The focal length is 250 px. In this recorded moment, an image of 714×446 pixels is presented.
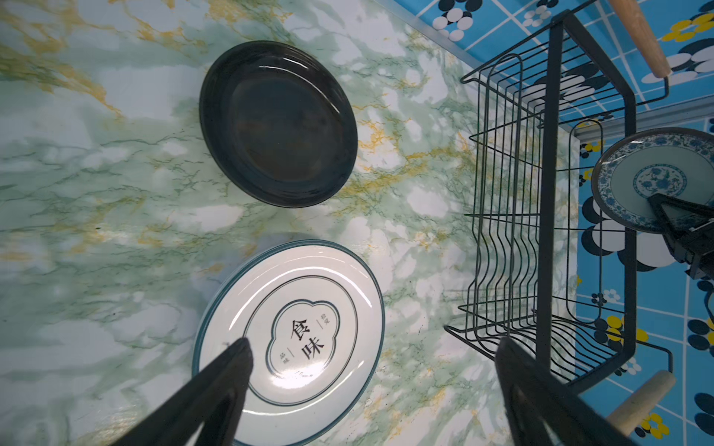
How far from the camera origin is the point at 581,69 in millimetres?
499

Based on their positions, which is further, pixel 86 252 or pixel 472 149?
pixel 472 149

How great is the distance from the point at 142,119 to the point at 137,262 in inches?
4.49

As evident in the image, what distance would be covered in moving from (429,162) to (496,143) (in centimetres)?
18.2

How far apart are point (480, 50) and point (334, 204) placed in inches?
16.37

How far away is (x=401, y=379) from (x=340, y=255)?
0.709 feet

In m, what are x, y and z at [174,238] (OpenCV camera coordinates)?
(-0.175, 0.025, 0.224)

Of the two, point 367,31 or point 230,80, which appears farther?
point 367,31

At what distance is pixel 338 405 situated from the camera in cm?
26.1

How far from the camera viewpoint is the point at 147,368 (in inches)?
8.35

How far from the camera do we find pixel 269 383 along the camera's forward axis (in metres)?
0.236

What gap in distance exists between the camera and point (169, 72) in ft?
0.735

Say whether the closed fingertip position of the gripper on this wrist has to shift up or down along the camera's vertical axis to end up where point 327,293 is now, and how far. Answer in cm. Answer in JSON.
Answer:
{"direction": "down", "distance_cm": 3.3}

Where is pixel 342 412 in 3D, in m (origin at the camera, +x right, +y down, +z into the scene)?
(-0.028, 0.198, 0.260)

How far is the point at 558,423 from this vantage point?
6.6 centimetres

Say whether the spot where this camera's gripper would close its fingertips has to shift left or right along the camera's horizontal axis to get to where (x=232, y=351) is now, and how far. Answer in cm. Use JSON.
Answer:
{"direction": "left", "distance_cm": 4.6}

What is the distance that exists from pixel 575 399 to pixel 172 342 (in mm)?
284

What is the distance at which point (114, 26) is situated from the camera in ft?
0.671

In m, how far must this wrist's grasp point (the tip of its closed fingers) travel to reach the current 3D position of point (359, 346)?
0.209

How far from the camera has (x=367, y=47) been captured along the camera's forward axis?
13.24 inches

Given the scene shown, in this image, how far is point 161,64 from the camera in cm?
22.1

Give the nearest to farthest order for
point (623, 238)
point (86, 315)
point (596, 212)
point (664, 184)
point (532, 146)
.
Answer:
point (86, 315), point (664, 184), point (532, 146), point (623, 238), point (596, 212)

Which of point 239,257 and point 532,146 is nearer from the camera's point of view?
point 239,257

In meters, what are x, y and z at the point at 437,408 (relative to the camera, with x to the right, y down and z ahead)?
(0.108, 0.292, 0.391)

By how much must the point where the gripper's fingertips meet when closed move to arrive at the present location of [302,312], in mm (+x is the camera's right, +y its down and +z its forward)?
(-67, 47, 157)

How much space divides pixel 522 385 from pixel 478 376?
45.7 centimetres

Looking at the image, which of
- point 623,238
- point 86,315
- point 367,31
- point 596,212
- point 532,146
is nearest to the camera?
point 86,315
